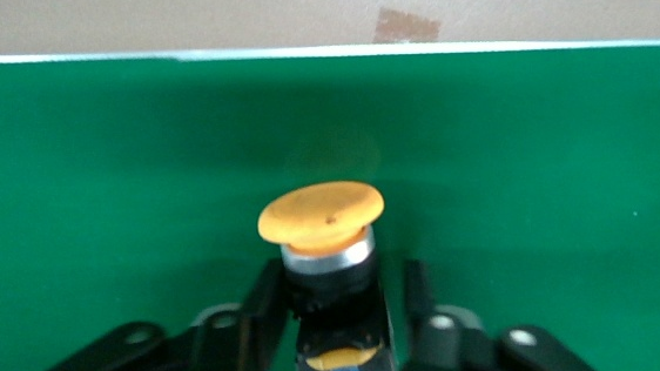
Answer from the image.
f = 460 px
### how long the yellow-capped button in real life
In mm, please. Just the number. Answer n/a if you can't see it.
38

